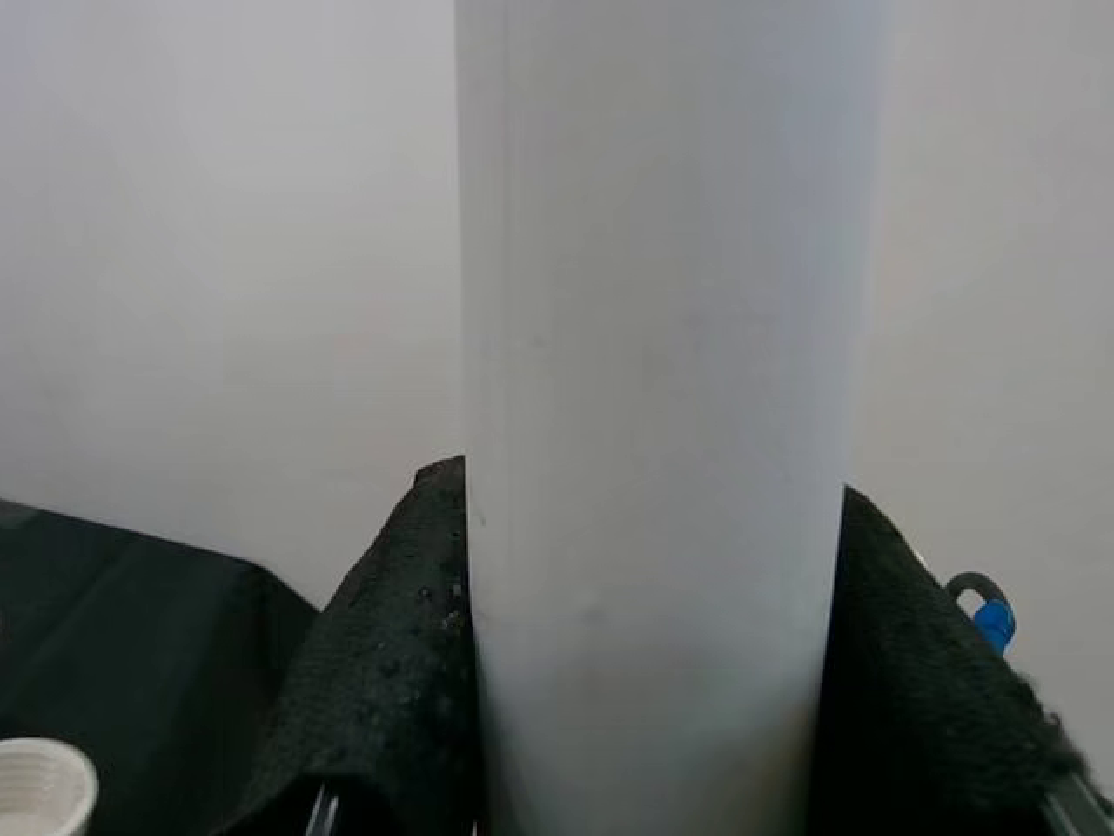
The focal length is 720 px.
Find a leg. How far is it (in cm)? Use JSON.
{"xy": [662, 438], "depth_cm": 5.5}
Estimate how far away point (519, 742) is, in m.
0.063
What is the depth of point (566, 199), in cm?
5.5
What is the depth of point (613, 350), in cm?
5.5
